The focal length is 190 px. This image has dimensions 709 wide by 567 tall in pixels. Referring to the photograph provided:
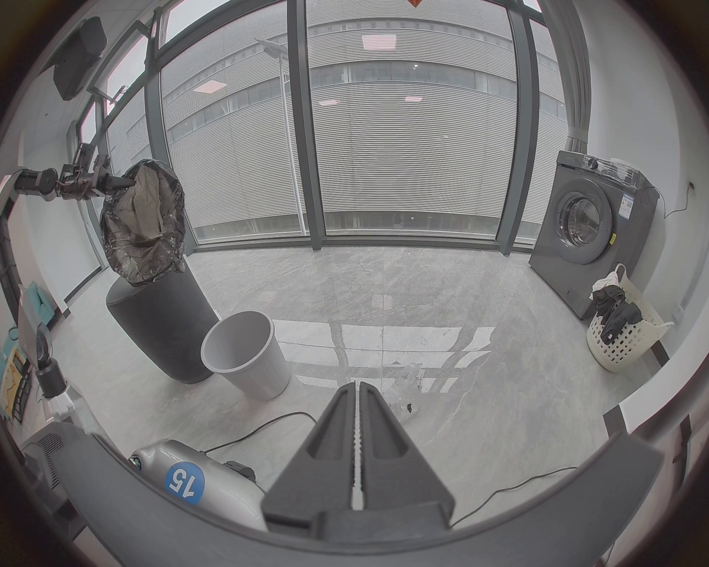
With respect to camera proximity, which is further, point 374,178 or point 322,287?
point 374,178

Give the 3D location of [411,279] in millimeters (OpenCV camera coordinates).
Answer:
(327, -29, 1054)

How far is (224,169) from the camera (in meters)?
1.22

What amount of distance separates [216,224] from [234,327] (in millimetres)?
1510

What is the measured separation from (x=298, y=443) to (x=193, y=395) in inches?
18.35

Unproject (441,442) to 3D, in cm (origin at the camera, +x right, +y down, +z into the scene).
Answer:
(25.0, 45.2, 41.9)

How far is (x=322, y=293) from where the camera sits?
100.1 centimetres

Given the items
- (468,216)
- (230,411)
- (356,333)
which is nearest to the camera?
(230,411)

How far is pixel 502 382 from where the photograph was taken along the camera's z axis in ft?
1.72

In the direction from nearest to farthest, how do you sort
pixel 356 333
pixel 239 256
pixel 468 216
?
pixel 356 333
pixel 468 216
pixel 239 256

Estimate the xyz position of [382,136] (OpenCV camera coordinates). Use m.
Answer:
(0.183, -0.953, 1.040)

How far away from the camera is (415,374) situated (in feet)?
1.97

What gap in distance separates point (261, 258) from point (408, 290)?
111.3 cm

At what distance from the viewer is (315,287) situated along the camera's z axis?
1050 millimetres

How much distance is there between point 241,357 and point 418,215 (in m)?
1.38

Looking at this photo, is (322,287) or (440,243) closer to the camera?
(322,287)

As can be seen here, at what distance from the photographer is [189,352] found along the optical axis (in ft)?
1.69

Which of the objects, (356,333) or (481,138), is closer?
(356,333)

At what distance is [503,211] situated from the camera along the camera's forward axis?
3.905ft

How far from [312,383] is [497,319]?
851mm

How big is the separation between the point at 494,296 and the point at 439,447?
803 millimetres

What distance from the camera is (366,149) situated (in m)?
1.10

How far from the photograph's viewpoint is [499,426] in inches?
16.17
